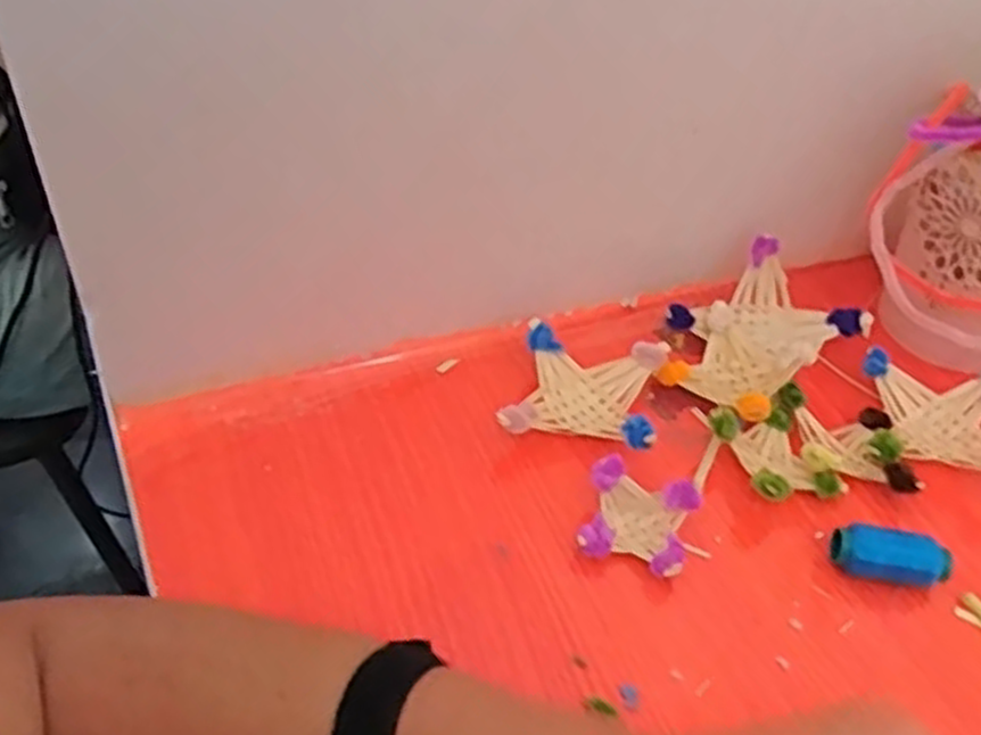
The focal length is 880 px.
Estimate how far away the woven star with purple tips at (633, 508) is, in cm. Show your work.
Edges: (588, 522), (707, 556)
Real size ≈ 6.4 cm
Apparent size = √((707 − 588)² + (556 − 522)²) = 124 px
Distance from the camera = focal length × real size ÷ apparent size = 880 × 6.4 ÷ 124 = 45.4 cm
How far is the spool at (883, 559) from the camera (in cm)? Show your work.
Edges: (829, 545), (953, 566)
Real size ≈ 6.5 cm
Apparent size = √((953 − 829)² + (566 − 545)²) = 126 px
Distance from the camera = focal length × real size ÷ apparent size = 880 × 6.5 ÷ 126 = 45.4 cm
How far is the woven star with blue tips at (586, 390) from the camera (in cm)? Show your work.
Edges: (529, 323), (657, 368)
Real size ≈ 7.9 cm
Apparent size = √((657 − 529)² + (368 − 323)²) = 136 px
Distance from the camera = focal length × real size ÷ apparent size = 880 × 7.9 ÷ 136 = 51.1 cm
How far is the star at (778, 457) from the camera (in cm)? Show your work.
Edges: (702, 420), (847, 489)
Real size ≈ 9.0 cm
Apparent size = √((847 − 702)² + (489 − 420)²) = 161 px
Distance from the camera = focal length × real size ÷ apparent size = 880 × 9.0 ÷ 161 = 49.2 cm
